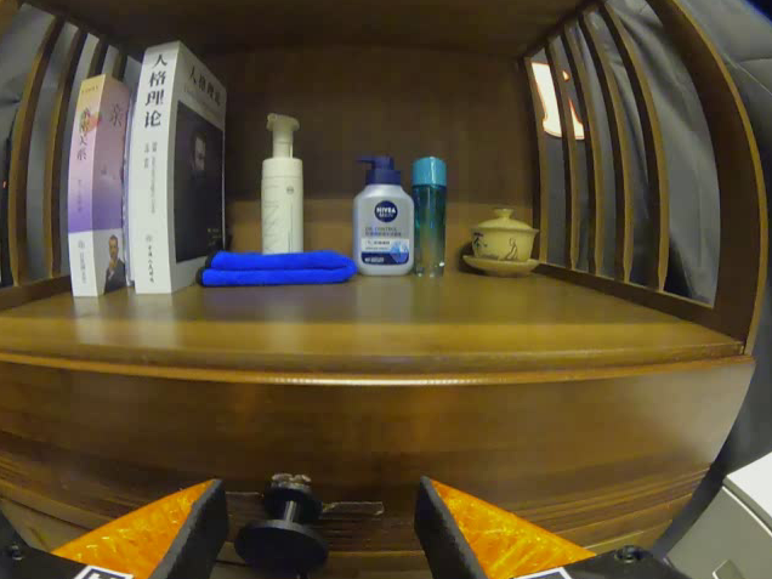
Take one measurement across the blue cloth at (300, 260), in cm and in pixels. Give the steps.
True size ≈ 12.3 cm
Edges: (211, 259), (352, 261)
Size in pixels = sqrt((352 - 211)^2 + (261 - 259)^2) = 141 px
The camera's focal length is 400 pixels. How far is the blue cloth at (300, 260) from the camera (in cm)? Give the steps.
Distance from the camera = focal length * true size / size in pixels = 400 * 12.3 / 141 = 34.9 cm
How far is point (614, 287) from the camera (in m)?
0.292
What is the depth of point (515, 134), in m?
0.424
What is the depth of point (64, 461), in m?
0.167
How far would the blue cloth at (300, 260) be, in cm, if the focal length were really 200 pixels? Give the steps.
Distance from the camera = focal length * true size / size in pixels = 200 * 12.3 / 141 = 17.4 cm
